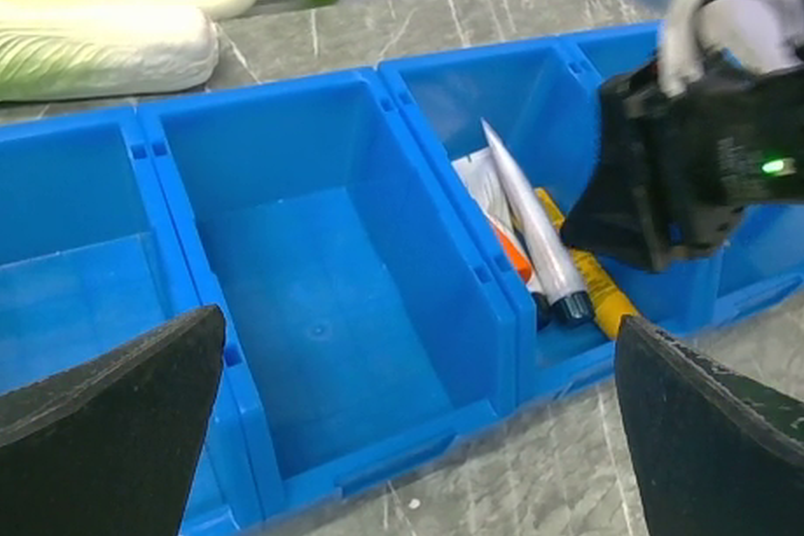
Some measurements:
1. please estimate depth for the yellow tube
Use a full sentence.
Relative to the camera, the yellow tube sits at a depth of 49.9 centimeters.
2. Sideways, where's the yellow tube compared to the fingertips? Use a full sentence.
The side offset from the fingertips to the yellow tube works out to 12.2 centimeters to the right.
